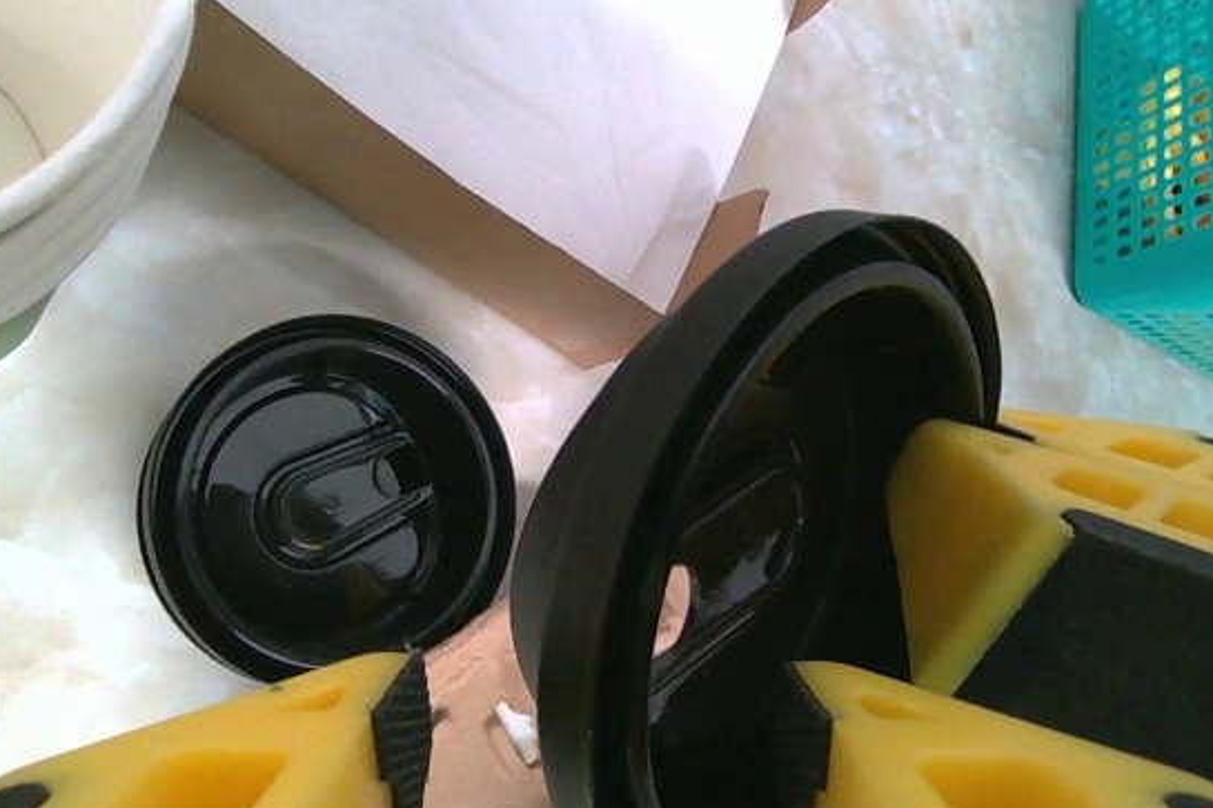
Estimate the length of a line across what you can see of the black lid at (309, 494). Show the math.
True span ≈ 9.0 cm
Endpoints: (140, 530), (508, 452)
Span in pixels = √((508 - 140)² + (530 - 452)²) = 376 px
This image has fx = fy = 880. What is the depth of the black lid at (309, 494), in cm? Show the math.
Distance = focal length × true span / span in pixels = 880 × 9.0 / 376 = 21.1 cm
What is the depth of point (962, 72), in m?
0.434
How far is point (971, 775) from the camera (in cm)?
7.2
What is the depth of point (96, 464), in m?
0.213
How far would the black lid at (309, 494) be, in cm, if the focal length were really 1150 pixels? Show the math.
Distance = focal length × true span / span in pixels = 1150 × 9.0 / 376 = 27.5 cm
